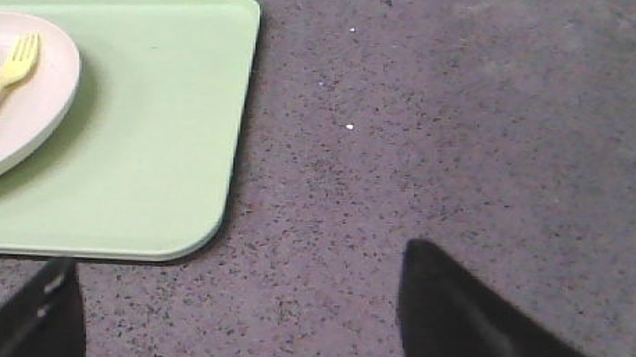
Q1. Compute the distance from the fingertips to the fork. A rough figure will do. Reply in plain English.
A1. Distance from the fingertips to the fork: 17 inches.

